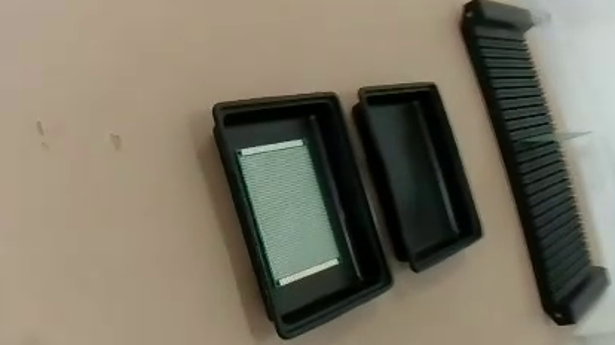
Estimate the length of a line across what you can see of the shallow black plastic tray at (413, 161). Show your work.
Actual size ~ 18.8 cm
Edge pixels: (391, 86), (443, 258)
Apparent size = sqrt((443 - 391)**2 + (258 - 86)**2) = 180 px
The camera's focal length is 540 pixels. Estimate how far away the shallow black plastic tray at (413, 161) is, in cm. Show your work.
Depth = focal length * actual size / apparent size = 540 * 18.8 / 180 = 56.4 cm
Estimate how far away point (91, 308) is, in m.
0.34
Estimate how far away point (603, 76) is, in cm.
166.1
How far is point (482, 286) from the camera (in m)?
0.64
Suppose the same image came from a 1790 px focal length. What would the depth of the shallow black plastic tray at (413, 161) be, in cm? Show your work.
Depth = focal length * actual size / apparent size = 1790 * 18.8 / 180 = 187.0 cm
